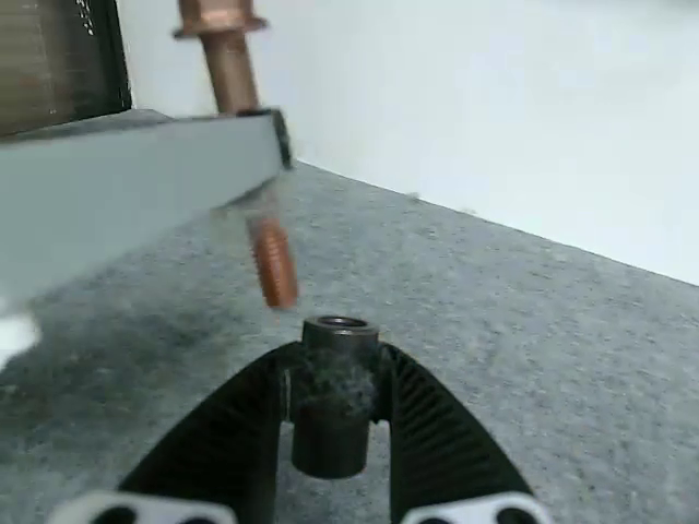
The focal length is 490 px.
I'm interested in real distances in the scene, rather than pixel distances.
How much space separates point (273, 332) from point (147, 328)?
0.079m

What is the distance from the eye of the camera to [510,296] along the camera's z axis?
0.372 m

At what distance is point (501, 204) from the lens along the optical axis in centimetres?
47.3

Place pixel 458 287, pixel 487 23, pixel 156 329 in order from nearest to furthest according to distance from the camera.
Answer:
pixel 156 329, pixel 458 287, pixel 487 23

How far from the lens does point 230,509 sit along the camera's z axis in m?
0.075

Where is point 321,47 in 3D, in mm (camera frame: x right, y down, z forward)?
(-43, -223, 512)

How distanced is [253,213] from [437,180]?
0.406m

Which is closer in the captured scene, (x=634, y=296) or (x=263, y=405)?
(x=263, y=405)

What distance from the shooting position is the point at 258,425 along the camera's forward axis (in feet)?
0.308

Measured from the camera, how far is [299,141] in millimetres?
576

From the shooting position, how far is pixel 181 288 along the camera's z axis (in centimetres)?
35.2

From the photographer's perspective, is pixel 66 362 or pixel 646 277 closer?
pixel 66 362

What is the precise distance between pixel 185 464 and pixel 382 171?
47.1 cm

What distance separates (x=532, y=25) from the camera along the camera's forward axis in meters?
0.399

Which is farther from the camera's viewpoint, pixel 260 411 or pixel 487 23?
pixel 487 23

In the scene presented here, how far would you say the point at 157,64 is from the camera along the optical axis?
25.76 inches

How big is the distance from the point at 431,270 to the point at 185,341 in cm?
19.4

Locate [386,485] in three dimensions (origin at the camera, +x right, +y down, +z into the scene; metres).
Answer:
(0.011, 0.103, 0.228)

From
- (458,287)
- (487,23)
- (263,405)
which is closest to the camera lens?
(263,405)

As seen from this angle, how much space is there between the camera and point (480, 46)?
42.8 cm

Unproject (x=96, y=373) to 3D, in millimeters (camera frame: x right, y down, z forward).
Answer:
(-150, 63, 278)

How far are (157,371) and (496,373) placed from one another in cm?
19.8

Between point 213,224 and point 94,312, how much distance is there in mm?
139
